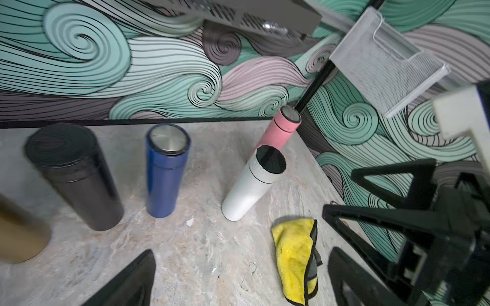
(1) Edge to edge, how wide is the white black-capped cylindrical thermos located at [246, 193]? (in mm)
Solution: 59 millimetres
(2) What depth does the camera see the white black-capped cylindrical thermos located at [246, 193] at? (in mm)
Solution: 354 millimetres
